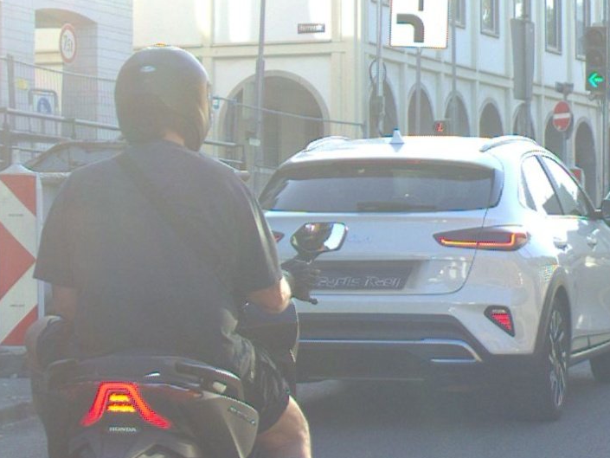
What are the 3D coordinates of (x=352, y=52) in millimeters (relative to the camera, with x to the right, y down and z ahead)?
(959, -3525, 59487)

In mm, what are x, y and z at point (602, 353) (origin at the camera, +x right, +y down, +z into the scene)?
(1612, 670, 16052)

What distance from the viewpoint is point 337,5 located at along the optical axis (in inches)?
2346

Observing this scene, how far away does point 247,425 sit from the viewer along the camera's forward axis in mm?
7516

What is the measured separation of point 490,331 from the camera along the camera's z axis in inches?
575

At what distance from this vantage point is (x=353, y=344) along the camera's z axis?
48.4 feet

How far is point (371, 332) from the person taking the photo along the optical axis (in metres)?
14.7

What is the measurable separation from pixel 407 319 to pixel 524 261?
654mm

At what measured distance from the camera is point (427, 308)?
14663mm

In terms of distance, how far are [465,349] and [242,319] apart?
6819 mm

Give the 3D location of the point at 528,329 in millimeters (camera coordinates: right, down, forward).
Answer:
(1110, 498, 14728)

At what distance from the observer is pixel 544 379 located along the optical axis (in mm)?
14788

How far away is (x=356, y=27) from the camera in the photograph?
59.4 meters

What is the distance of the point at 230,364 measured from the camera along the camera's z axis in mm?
7717
